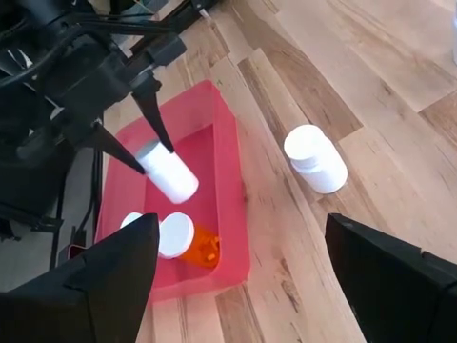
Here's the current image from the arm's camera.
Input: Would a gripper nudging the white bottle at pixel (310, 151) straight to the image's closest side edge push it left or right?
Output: Right.
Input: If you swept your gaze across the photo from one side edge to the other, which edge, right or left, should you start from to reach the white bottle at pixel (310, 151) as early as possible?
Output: Right.
